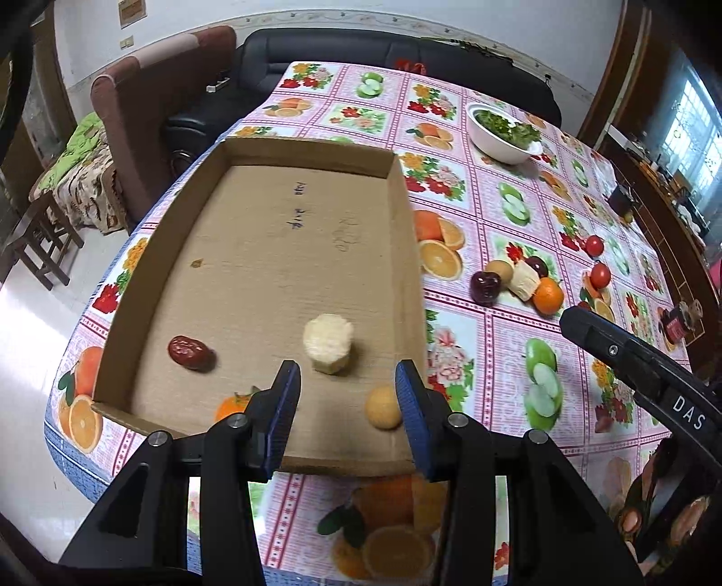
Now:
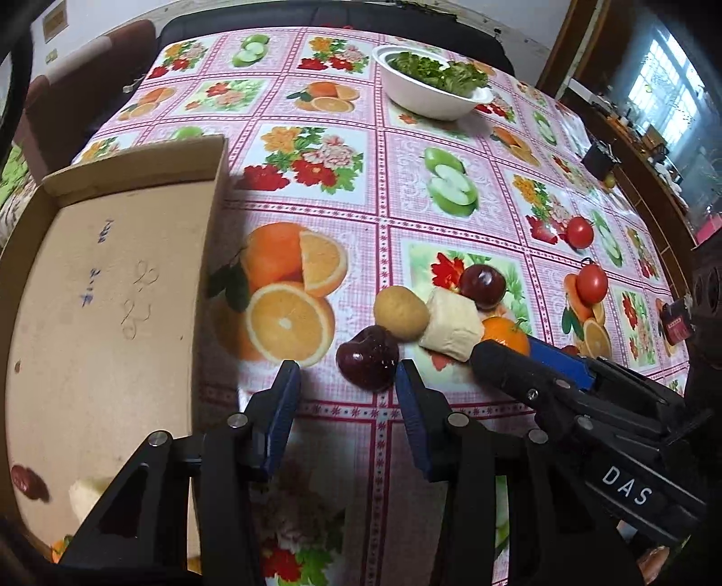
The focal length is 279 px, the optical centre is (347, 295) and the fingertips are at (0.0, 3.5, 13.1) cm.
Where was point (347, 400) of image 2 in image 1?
[471, 300]
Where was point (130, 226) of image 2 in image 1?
[323, 190]
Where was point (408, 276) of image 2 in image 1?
[495, 250]
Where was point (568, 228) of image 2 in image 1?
[587, 243]
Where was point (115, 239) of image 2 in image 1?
[311, 195]
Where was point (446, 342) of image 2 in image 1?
[520, 283]
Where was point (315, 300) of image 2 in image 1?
[452, 252]
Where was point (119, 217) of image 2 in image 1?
[309, 183]
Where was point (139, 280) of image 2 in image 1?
[342, 222]
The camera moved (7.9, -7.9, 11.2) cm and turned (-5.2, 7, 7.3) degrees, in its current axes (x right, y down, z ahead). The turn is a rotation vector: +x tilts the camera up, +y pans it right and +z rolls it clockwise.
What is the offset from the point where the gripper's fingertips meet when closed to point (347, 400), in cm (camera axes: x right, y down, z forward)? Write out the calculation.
In image 1: (471, 300)
Lens distortion: small
Corrected for the turn = (471, 300) rotated by (5.2, -7, -7.3) degrees = (431, 262)
Parallax in y = 262 − 400 = -138 px
Pixels from centre = 262 − 295 = -33 px
Depth = (focal length × move down − pixels from centre × move ahead) ÷ parallax = (279 × (-7.9) − (-33) × 11.2) ÷ (-138) = (-2204.1 − (-369.6)) ÷ (-138) = -1834.5 ÷ (-138) = 13.3 cm
Right of the camera ≈ 0.0 cm
Down from the camera ≈ 5.3 cm
From the fingertips = (right, down, depth) − fingertips = (0.0, 5.3, 13.3) − (0.0, 3.5, 13.1) = (0.0, 1.8, 0.2) cm
Is that point where the fingertips would close? maybe
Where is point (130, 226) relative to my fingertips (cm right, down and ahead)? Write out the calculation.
In image 1: (323, 190)
Lens distortion: too large to triangulate
Depth by eye ≈ 14.7 cm
Right of the camera ≈ -15.2 cm
Down from the camera ≈ -4.9 cm
From the fingertips = (right, down, depth) − fingertips = (-15.2, -4.9, 14.7) − (0.0, 3.5, 13.1) = (-15.2, -8.4, 1.6) cm
Is that point where the fingertips would close? no
